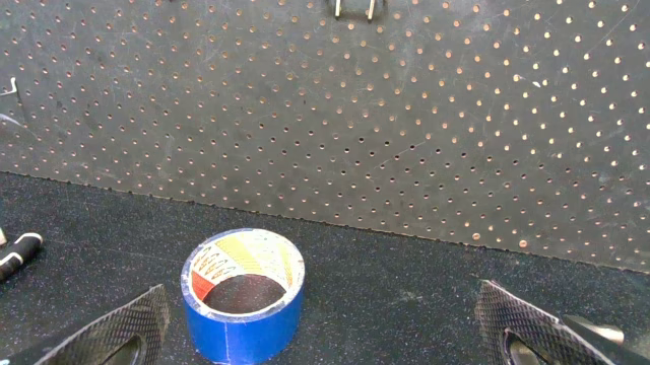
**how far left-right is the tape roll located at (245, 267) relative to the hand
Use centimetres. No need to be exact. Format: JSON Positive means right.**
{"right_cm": -7}

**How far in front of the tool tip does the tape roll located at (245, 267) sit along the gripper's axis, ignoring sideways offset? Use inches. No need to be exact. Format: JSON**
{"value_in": 6}

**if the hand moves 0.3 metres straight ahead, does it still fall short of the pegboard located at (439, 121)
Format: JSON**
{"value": false}

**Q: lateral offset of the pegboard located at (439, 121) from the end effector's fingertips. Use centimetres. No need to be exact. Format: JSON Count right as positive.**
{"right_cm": 11}

